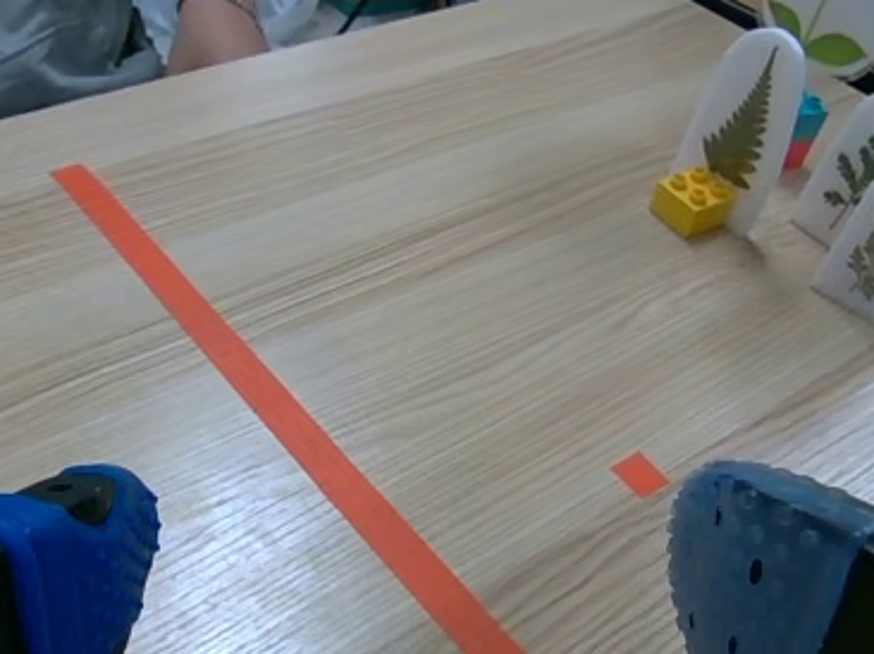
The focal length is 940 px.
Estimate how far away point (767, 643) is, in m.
0.105
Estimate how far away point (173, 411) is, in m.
0.414
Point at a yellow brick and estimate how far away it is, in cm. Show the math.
Pixel: (691, 199)
Opposite edges: (663, 181), (724, 222)
Size in pixels = sqrt((724 - 663)^2 + (222 - 181)^2) = 73 px
Physical size: about 4.3 cm
Depth = focal length * physical size / size in pixels = 940 * 4.3 / 73 = 55.4 cm
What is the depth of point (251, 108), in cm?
58.4
